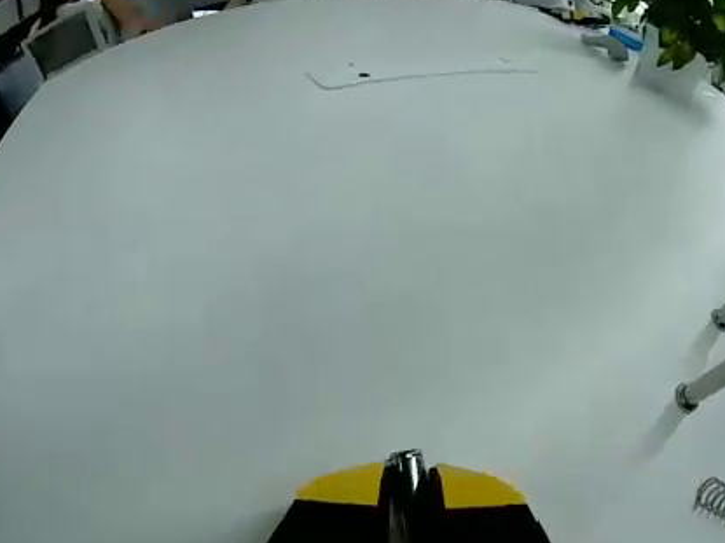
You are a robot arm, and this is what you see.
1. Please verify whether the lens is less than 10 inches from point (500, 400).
yes
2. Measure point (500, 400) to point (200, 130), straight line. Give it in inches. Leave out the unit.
11.3
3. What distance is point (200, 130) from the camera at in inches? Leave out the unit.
10.5
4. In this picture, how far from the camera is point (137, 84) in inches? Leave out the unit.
14.4
